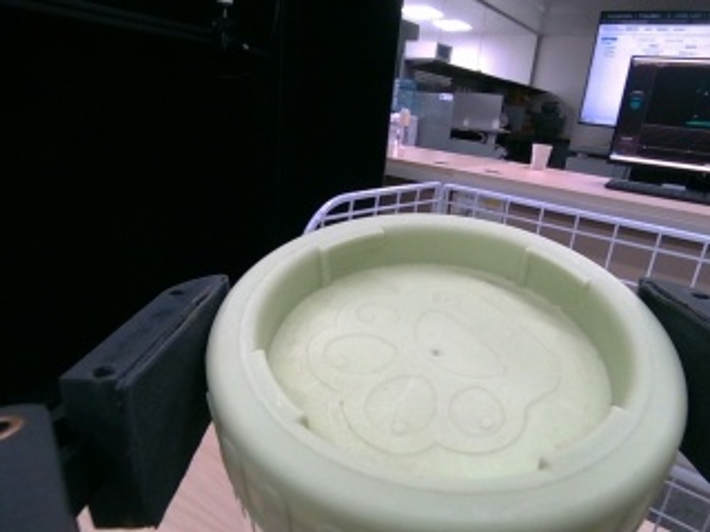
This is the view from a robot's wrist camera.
Between the spot at 611,191 and the spot at 484,98, the nearer to the camera turns out to be the spot at 611,191.
The camera's distance to the spot at 296,349 comes out to 0.09 m.
The Euclidean distance from the spot at 584,23 to the spot at 611,191 measures 4.06 m.
The depth of the spot at 515,437 is 0.08 m.
From where the picture was taken, the spot at 706,335 is about 0.07 m away.
